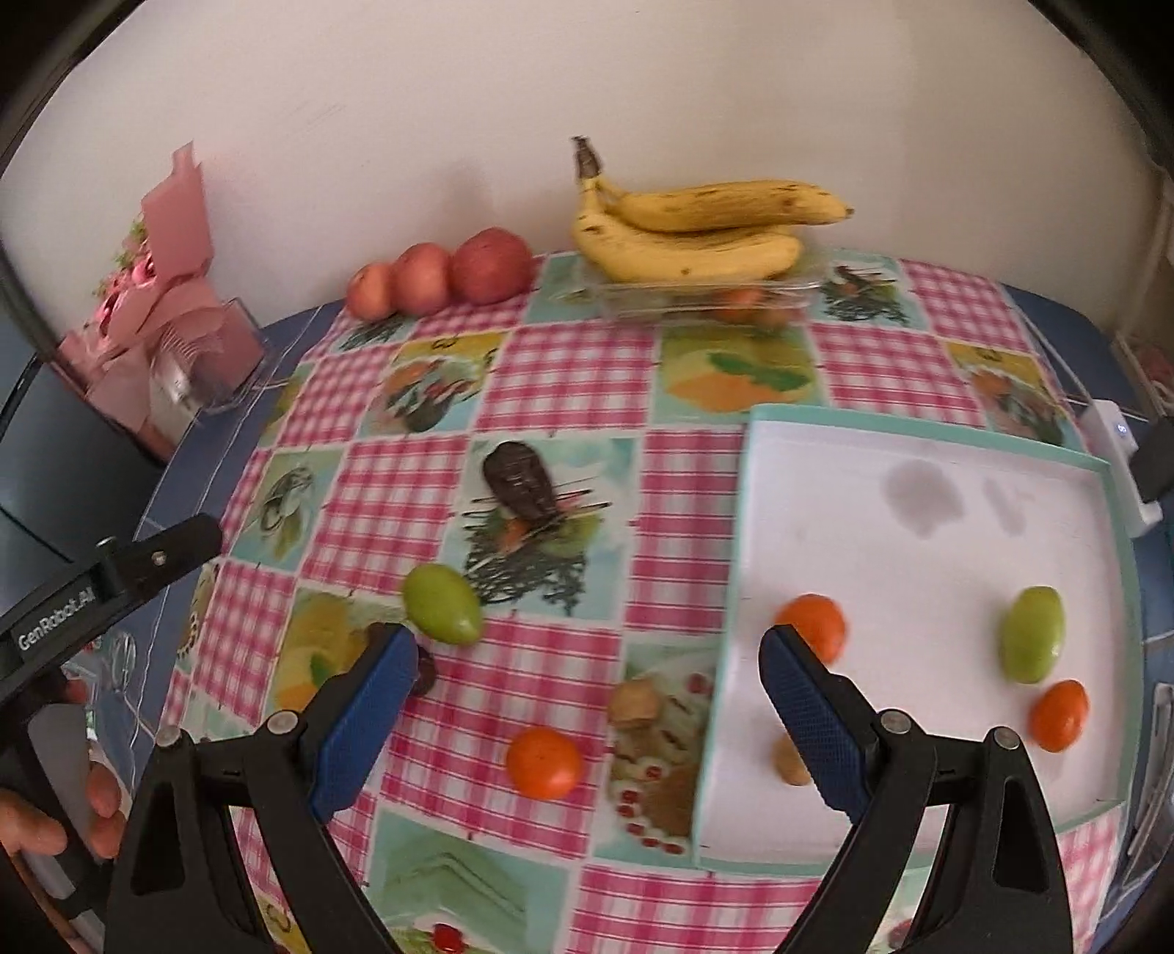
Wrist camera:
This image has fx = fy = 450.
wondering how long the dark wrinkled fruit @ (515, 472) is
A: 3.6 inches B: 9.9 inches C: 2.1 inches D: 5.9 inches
C
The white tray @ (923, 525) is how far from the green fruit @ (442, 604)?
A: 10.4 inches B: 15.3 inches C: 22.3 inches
A
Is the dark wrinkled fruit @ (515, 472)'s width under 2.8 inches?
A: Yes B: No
A
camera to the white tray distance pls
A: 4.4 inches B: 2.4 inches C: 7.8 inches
C
